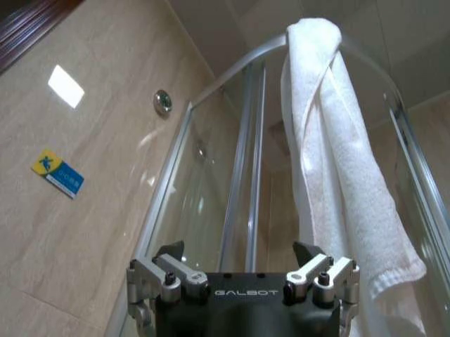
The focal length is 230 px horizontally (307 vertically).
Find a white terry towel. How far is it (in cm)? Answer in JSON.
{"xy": [346, 206], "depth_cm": 37.2}
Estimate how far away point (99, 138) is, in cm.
77.2
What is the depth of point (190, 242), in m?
0.90
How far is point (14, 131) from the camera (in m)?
0.60
